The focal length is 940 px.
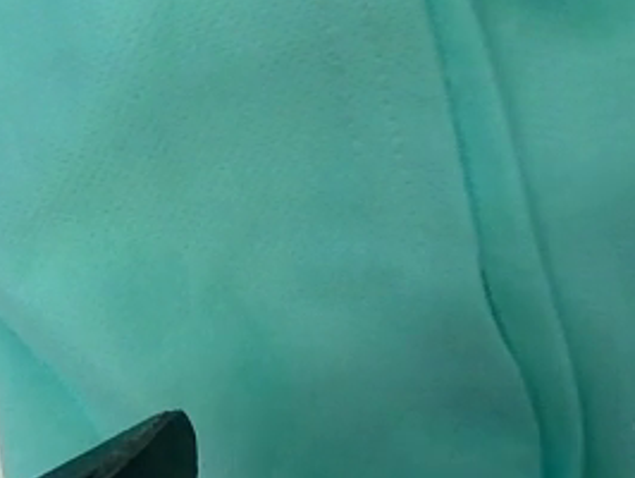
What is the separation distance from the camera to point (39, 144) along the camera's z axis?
180mm

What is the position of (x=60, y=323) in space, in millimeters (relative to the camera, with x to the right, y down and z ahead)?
(-48, 16, 185)

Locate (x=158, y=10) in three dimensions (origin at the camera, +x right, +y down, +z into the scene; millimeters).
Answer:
(-26, -38, 168)

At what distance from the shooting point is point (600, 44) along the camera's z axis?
164mm

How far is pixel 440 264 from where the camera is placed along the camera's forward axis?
0.168 metres

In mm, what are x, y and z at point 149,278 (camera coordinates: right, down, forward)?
(-30, 8, 180)

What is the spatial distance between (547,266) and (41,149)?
0.310 feet

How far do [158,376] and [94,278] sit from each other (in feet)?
0.071

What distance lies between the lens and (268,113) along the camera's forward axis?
171 millimetres

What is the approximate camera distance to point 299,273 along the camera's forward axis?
0.174m

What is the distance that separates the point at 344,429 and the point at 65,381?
0.187ft

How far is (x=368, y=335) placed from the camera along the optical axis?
0.171m

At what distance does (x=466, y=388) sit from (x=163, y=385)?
57 millimetres

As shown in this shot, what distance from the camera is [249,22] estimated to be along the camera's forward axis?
0.547 ft

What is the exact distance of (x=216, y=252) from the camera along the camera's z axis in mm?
177

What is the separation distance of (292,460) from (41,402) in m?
0.057

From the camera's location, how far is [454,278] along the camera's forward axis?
0.549 ft

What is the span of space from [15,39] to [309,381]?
0.264 ft
